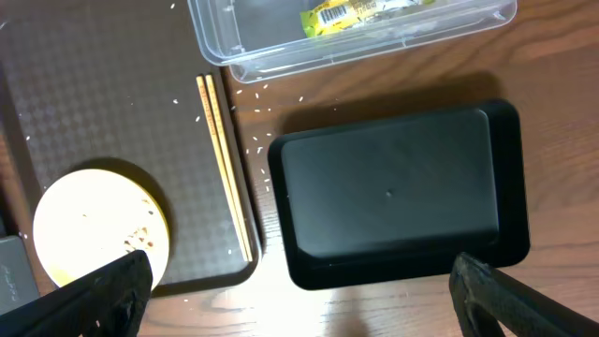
1. Would the black tray at (400,196) remain out ahead of the end effector after it moves 170 mm forward?
Yes.
2. Tell me whether the black tray at (400,196) sits left of the fingers.
No.
